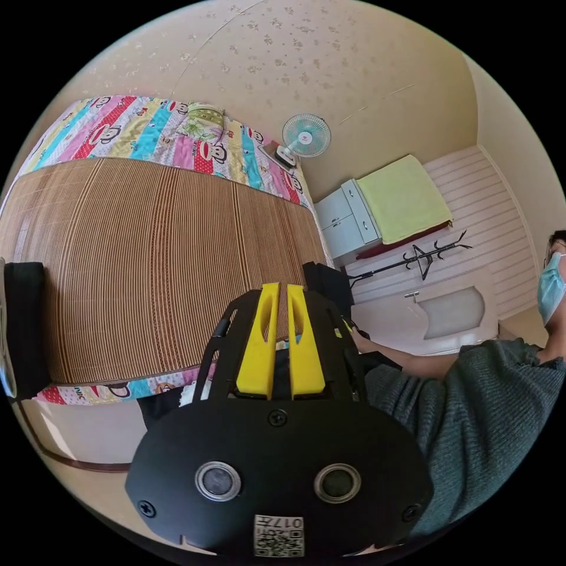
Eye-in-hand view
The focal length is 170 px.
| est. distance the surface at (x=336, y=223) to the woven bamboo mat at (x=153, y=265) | 7.5 feet. |
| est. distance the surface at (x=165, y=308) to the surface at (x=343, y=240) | 7.3 feet. |
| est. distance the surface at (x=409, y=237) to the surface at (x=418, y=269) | 1.7 feet. |
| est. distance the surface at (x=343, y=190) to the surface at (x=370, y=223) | 2.1 feet. |
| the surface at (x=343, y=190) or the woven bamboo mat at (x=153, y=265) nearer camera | The woven bamboo mat at (x=153, y=265). |
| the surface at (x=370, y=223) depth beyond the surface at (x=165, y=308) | 4.7 feet. |
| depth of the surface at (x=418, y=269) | 6.2 feet. |
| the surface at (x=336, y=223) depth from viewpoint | 7.3 feet. |
